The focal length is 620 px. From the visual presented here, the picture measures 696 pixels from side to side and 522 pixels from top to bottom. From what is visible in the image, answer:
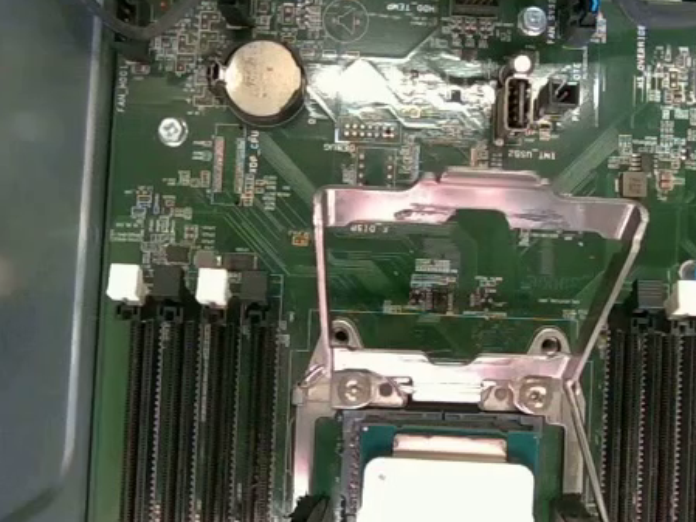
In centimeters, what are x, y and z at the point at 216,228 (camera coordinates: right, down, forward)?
(-3.4, -0.9, 16.5)

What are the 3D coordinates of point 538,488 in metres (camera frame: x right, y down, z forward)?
(0.049, 0.059, 0.155)

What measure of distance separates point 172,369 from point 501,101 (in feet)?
0.356

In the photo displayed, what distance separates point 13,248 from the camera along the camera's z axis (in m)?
0.132

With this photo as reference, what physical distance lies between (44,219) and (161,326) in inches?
1.48

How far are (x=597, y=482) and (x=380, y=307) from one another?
0.069 meters

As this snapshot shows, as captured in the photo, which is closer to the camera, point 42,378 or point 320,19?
point 42,378

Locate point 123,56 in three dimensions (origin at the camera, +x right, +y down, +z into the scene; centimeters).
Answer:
(-5.9, -5.4, 16.7)

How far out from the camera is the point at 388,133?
0.536ft

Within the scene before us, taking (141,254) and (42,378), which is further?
(141,254)

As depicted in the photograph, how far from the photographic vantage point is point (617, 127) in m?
0.161

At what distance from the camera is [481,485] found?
0.148 metres

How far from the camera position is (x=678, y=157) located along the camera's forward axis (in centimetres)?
16.0

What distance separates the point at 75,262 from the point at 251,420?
5.9 centimetres

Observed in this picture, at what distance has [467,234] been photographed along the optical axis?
0.162 m

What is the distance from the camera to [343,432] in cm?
16.0

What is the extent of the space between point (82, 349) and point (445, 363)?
91 millimetres

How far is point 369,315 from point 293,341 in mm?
21

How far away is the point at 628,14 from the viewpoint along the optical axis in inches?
5.76

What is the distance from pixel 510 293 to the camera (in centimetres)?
16.1
